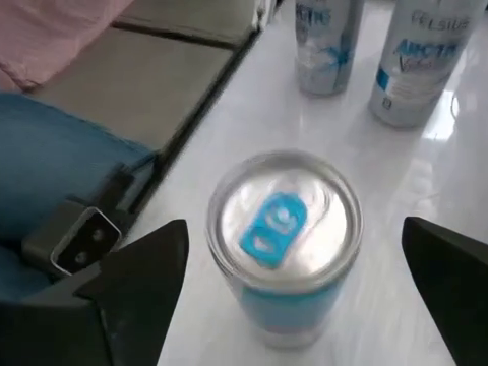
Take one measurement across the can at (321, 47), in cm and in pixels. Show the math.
Physical size ≈ 5.0 cm
Opposite edges: (298, 47), (355, 47)
Size in pixels = 355 − 298 = 57 px
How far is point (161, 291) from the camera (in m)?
0.086
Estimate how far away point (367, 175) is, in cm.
27.7
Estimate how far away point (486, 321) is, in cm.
7.3
